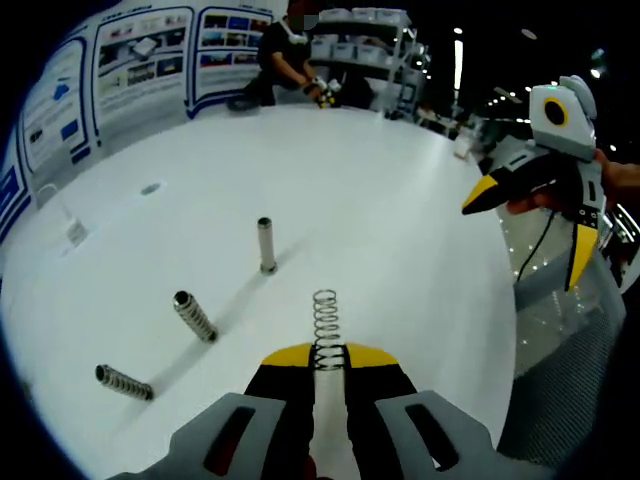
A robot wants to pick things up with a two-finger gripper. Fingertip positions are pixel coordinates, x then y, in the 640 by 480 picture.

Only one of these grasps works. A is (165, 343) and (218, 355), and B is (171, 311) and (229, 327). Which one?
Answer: B

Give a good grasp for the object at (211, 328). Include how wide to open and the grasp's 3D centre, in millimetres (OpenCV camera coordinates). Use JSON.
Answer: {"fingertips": [[167, 340], [227, 299]], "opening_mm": 57, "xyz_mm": [-89, 53, 124]}

